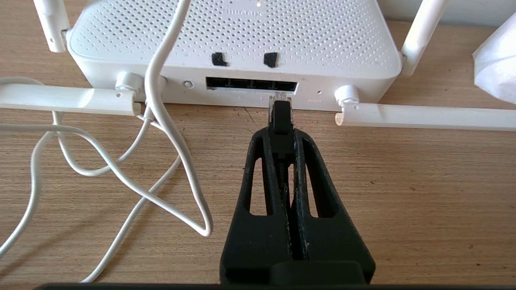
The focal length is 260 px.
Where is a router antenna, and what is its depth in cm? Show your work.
Pixel: (416, 39)
Endpoints: (410, 29), (429, 39)
Span in the image = sqrt((429 - 410)^2 + (39 - 29)^2) = 21 px
Physical span: about 1.4 cm
Distance = focal length * physical span / span in the image = 260 * 1.4 / 21 = 17.3 cm
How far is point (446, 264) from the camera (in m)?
0.138
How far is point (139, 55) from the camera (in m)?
0.145
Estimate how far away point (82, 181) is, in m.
0.141
